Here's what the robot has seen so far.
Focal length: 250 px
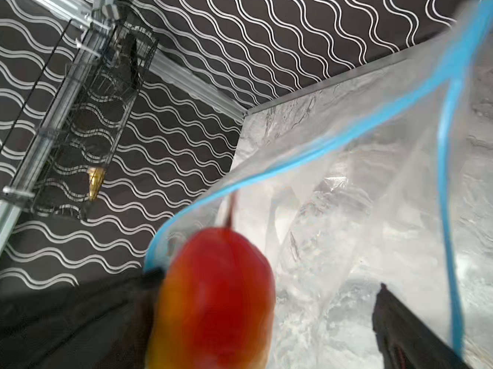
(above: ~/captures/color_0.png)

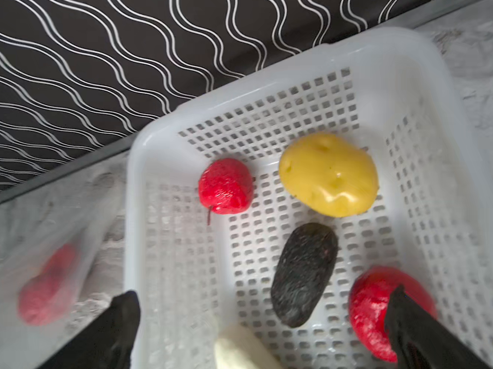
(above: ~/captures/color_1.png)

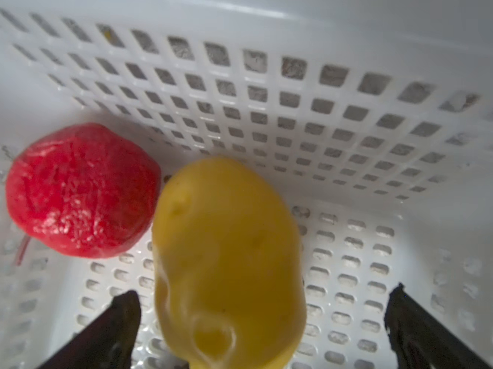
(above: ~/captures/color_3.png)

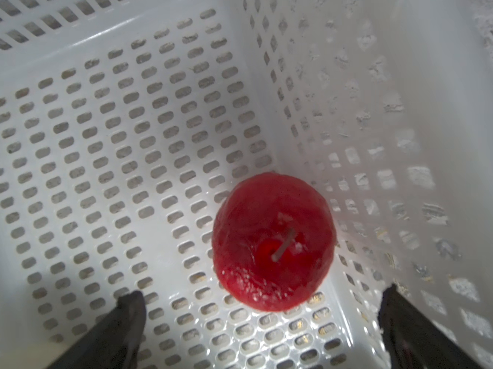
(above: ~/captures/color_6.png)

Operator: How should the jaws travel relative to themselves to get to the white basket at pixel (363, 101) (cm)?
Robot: right: 3.4 centimetres, up: 6.7 centimetres, forward: 2.0 centimetres
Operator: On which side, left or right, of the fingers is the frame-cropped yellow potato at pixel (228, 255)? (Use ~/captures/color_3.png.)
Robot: left
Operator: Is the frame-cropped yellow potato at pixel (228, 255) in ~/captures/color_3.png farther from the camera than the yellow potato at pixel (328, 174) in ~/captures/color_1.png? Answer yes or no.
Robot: no
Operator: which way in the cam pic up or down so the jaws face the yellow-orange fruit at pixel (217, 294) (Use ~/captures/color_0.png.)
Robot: up
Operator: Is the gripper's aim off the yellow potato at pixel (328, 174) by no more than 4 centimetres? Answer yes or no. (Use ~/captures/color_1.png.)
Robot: no
